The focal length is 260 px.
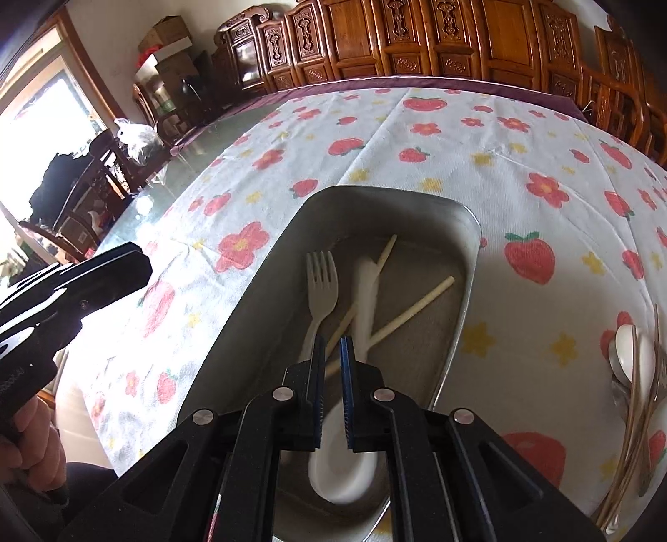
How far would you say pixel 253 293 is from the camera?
0.154 meters

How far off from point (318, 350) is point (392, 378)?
0.222ft

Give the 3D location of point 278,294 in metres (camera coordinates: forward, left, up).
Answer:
(0.174, 0.037, -0.009)

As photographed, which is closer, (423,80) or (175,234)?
(175,234)

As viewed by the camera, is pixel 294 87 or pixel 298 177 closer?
pixel 298 177

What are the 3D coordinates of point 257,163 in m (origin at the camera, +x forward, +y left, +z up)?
(0.365, 0.118, 0.187)

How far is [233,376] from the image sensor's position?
148 mm

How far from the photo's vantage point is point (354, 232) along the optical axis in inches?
8.23

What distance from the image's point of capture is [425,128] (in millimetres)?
297

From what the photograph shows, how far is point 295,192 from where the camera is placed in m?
0.285

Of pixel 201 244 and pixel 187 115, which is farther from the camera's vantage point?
pixel 187 115

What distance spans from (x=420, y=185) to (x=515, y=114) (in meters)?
0.291

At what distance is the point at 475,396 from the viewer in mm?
127

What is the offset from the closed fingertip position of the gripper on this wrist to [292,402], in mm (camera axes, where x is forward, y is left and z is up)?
(-53, 14, -3)

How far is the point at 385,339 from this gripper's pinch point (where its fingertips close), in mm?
48

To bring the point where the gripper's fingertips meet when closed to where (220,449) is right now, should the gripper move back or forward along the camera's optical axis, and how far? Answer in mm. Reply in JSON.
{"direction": "back", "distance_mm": 68}

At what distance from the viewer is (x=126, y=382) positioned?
0.208 meters

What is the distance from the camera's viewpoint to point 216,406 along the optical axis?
0.453ft

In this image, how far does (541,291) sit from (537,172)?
0.164 m

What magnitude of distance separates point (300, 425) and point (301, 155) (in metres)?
0.351

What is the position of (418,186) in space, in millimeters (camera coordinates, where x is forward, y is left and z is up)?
(234, -86, 94)

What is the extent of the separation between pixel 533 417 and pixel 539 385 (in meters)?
0.021

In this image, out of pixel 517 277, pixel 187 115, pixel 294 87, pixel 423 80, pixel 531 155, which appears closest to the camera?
pixel 517 277

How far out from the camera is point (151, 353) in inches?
8.64

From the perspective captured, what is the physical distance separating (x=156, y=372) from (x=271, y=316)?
0.155 metres

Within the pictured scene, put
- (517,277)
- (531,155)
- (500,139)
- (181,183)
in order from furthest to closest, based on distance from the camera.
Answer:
(181,183) > (500,139) > (531,155) > (517,277)

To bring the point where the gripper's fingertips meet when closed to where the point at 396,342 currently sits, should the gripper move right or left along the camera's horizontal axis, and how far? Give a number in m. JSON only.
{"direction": "right", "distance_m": 0.041}
